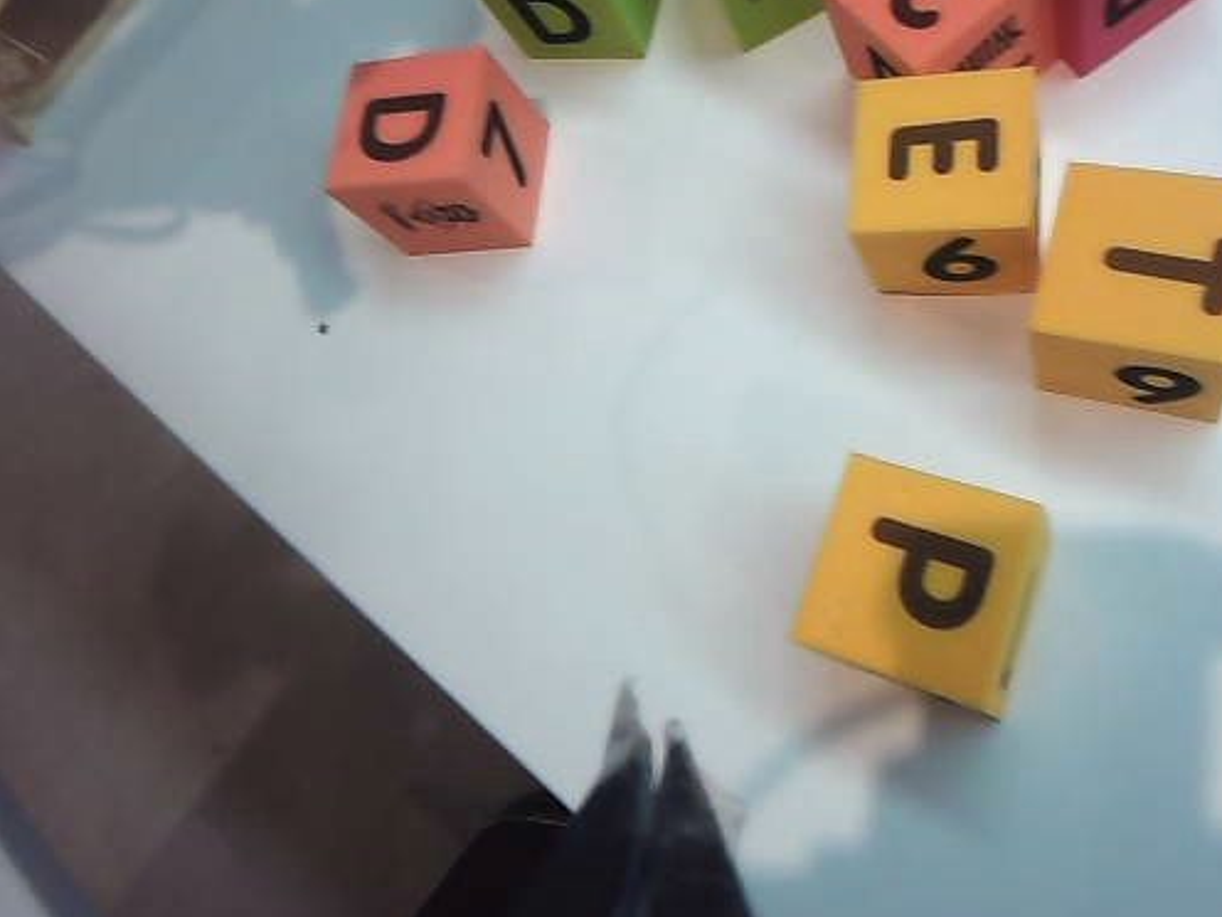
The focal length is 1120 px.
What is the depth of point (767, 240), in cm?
37.8
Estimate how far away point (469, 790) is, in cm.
111.9
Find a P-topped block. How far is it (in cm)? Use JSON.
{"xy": [927, 568], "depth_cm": 27.4}
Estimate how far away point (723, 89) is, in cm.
40.5
